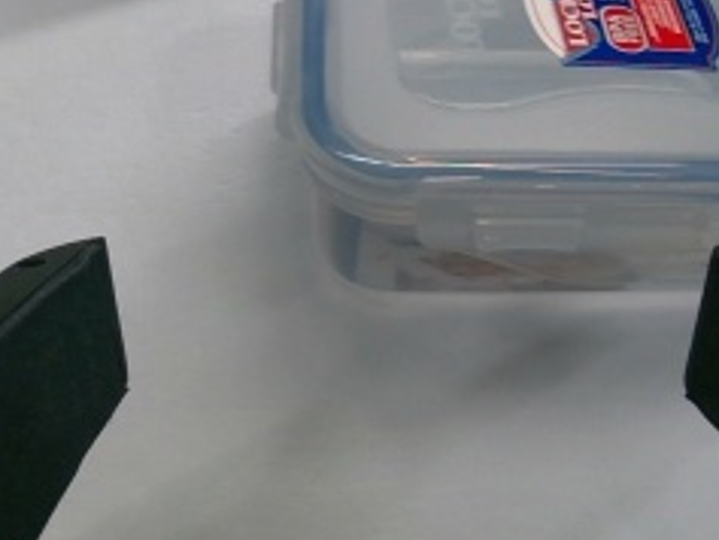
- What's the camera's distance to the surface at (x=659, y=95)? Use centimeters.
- 12.3 cm.
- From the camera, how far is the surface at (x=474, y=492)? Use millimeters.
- 130 mm.
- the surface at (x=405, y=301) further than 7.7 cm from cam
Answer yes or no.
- Yes.
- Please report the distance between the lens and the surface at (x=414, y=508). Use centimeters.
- 12.7 cm.
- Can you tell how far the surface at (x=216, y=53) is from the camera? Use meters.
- 0.193 m.
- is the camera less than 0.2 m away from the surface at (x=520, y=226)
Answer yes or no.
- Yes.
